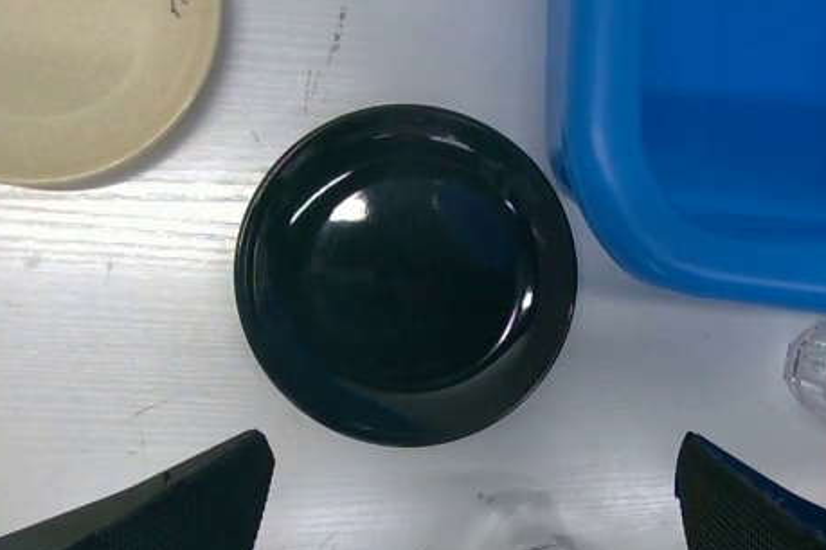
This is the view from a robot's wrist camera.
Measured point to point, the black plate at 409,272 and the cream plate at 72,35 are 163 mm apart.
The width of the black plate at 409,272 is 148 mm.
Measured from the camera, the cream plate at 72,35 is 279 mm away.
